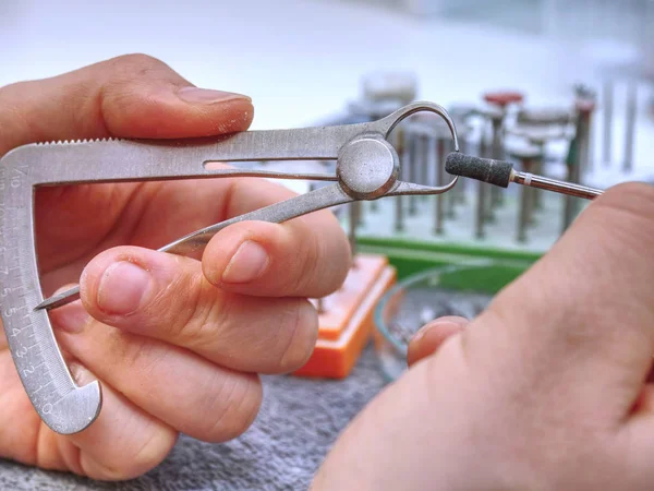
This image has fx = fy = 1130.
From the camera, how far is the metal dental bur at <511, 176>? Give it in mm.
That's 206 millimetres.
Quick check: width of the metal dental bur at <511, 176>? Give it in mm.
Roughly 4 millimetres.
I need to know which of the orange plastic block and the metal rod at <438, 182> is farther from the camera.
The metal rod lies farther out.
